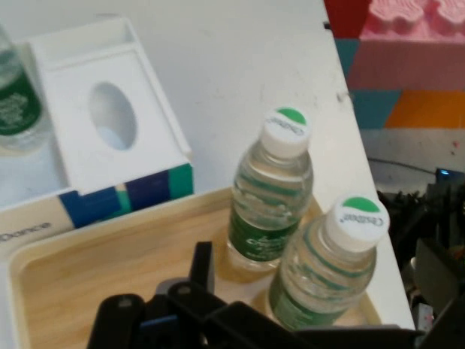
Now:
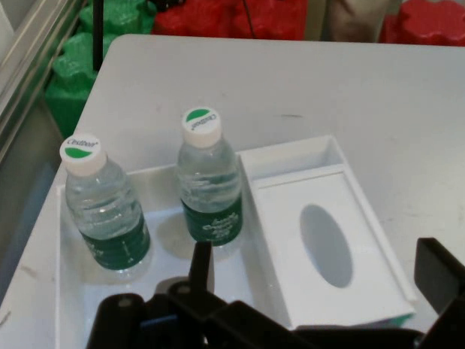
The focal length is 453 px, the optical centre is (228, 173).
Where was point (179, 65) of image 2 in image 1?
out of view
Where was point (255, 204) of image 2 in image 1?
[43, 85]
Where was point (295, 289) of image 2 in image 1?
[78, 155]
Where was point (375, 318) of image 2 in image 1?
[153, 171]
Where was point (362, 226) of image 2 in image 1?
[149, 96]
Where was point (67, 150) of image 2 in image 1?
out of view
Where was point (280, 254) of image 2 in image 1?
[66, 128]
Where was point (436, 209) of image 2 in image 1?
[240, 88]
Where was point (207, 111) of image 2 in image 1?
out of view
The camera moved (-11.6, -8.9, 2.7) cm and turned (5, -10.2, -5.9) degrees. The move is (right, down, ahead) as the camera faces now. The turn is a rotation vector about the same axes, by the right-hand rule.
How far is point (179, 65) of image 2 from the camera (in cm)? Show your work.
In image 1: out of view, so can't triangulate
Depth ≈ 69.8 cm
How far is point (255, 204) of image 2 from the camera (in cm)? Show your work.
In image 1: (43, 85)
Lens distortion: small
Without the rotation = (43, 85) rotated by (-5, 10.2, 5.9) degrees = (141, 116)
Shift in x = 141 - 255 = -114 px
Pixels from centre = 141 - 228 = -87 px
Depth = (focal length · move right - pixels from centre · move ahead) / shift = (453 · (-11.6) - (-87) · 2.7) / (-114) = (-5254.8 - (-234.9)) / (-114) = -5019.9 / (-114) = 44.0 cm
